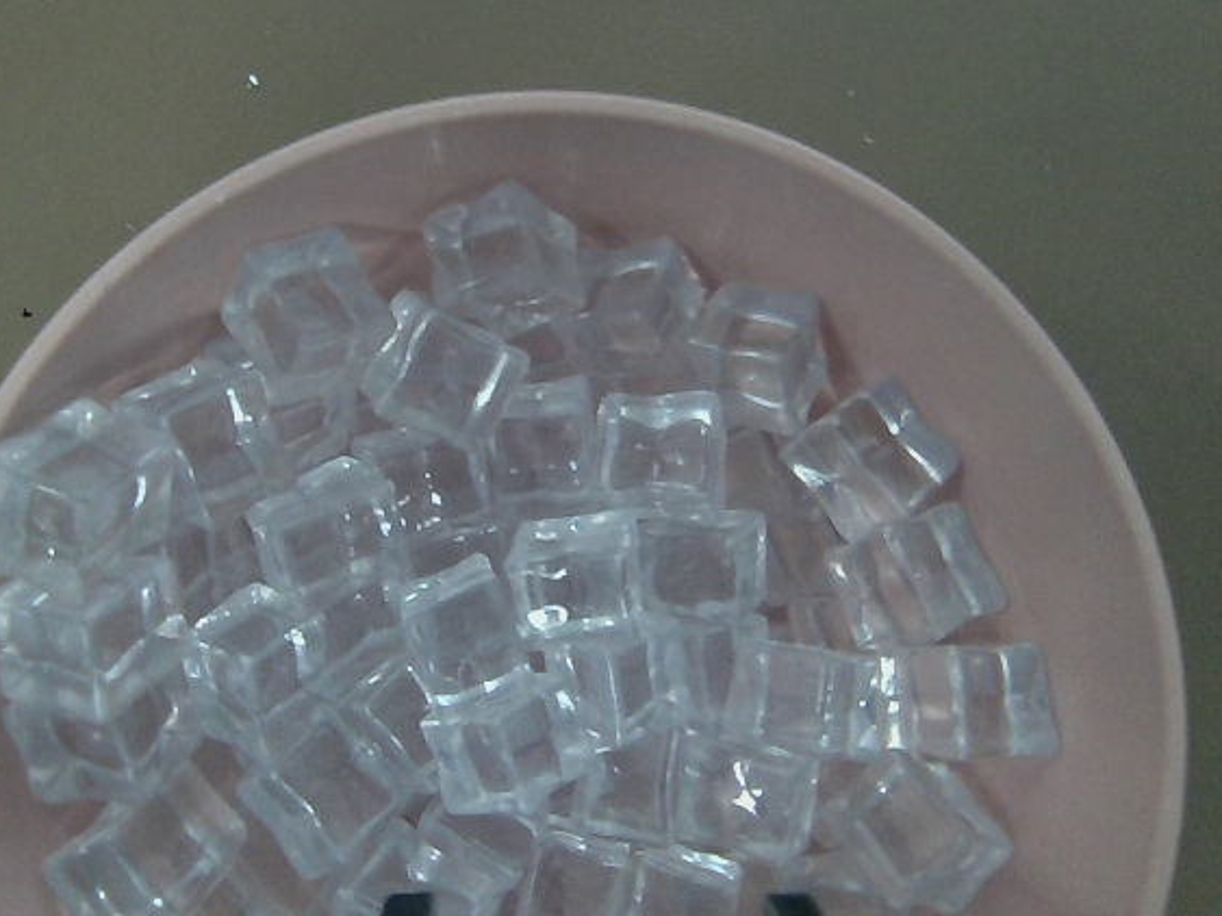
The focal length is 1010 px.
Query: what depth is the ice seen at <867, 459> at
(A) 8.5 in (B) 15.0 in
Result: A
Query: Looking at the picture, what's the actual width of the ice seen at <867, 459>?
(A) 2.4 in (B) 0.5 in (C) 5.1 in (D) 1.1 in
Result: D
